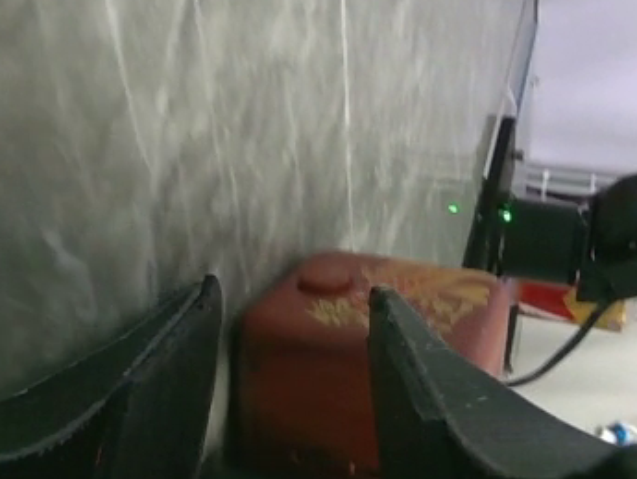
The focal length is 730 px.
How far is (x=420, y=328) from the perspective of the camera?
0.386 ft

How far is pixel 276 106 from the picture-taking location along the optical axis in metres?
0.174

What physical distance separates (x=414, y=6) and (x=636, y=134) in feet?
2.022

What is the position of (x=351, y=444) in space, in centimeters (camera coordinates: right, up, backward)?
(0.7, -4.4, -15.7)

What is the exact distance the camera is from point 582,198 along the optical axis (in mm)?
559

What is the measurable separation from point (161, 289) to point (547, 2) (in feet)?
2.203

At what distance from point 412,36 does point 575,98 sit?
22.63 inches

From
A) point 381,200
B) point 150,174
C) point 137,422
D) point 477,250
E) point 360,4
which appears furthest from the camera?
point 477,250

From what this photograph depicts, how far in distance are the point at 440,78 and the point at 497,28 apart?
18.4 cm

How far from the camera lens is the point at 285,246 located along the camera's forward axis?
0.193m

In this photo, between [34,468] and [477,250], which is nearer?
[34,468]

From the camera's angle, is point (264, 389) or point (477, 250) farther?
point (477, 250)

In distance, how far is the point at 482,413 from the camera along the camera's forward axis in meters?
0.084

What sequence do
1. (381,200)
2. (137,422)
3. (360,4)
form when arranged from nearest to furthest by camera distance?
(137,422) → (360,4) → (381,200)

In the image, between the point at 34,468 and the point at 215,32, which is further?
the point at 215,32

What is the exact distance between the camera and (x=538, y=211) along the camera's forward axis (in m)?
0.527

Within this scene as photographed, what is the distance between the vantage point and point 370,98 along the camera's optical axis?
9.59 inches

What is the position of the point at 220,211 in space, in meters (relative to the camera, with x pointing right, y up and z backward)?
(-0.021, 0.006, -0.156)

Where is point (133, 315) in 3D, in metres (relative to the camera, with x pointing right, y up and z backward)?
(-0.033, -0.014, -0.130)

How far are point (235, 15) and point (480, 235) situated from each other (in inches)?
15.68

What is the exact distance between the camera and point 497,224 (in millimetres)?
532

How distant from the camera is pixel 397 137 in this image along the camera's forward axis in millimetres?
285

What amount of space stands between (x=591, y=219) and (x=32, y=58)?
0.477 meters
